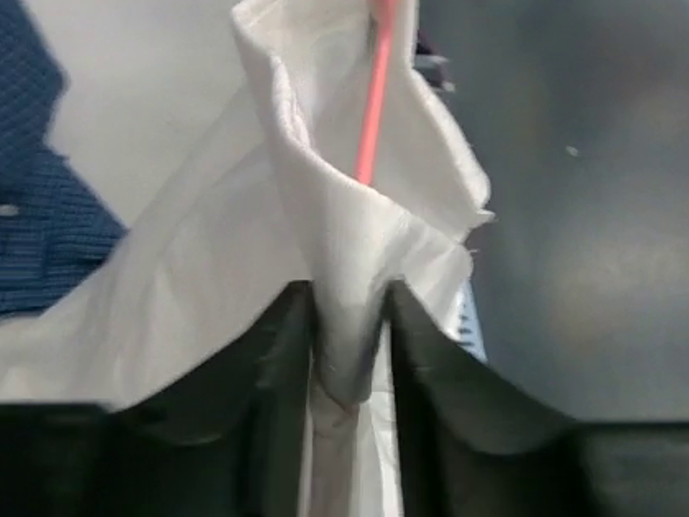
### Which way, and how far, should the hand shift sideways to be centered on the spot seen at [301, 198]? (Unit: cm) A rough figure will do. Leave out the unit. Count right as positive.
-1

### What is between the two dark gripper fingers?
A bunched fold of white cloth is between them.

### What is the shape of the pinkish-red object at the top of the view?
It is long, thin and straight, like a rod.

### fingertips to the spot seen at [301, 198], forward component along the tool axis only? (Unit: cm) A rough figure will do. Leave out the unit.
1

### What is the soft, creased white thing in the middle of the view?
It is a piece of white fabric.

